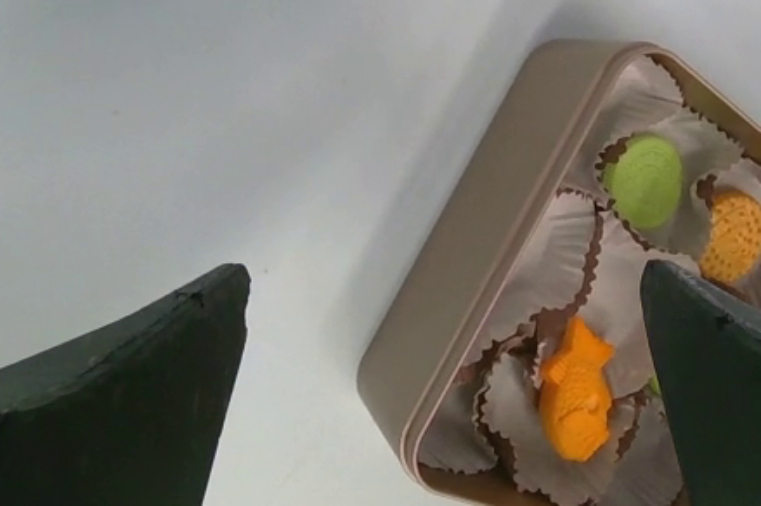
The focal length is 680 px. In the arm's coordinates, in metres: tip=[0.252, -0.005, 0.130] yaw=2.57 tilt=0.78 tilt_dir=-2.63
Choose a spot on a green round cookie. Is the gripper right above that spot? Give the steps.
Green round cookie: at (643, 182)
Where the gripper would land: (313, 183)
Error right in the picture ≈ 0.150 m
Error up in the picture ≈ -0.010 m
Picture right, in the arm's axes = (cos(yaw), sin(yaw)) = (cos(2.57), sin(2.57)) = (-0.841, 0.541)
Picture up, in the arm's axes = (-sin(yaw), cos(yaw)) = (-0.541, -0.841)
Move = error right × picture right + error up × picture up = 0.150 × (-0.841, 0.541) + (-0.010) × (-0.541, -0.841) = (-0.121, 0.090) m
New position = tip + move = (0.252, -0.005) + (-0.121, 0.090) = (0.131, 0.085) m
Distance to move = √((-0.121)² + 0.090²) = 0.151 m
Lined up (within 0.02 m)? 0.151 ≥ 0.02, so no
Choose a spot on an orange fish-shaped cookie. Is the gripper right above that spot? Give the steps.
Orange fish-shaped cookie: at (574, 406)
Where the gripper would land: (313, 183)
Error right in the picture ≈ 0.106 m
Error up in the picture ≈ -0.106 m
Picture right, in the arm's axes = (cos(yaw), sin(yaw)) = (cos(2.57), sin(2.57)) = (-0.841, 0.541)
Picture up, in the arm's axes = (-sin(yaw), cos(yaw)) = (-0.541, -0.841)
Move = error right × picture right + error up × picture up = 0.106 × (-0.841, 0.541) + (-0.106) × (-0.541, -0.841) = (-0.032, 0.146) m
New position = tip + move = (0.252, -0.005) + (-0.032, 0.146) = (0.220, 0.141) m
Distance to move = √((-0.032)² + 0.146²) = 0.149 m
Lined up (within 0.02 m)? 0.149 ≥ 0.02, so no
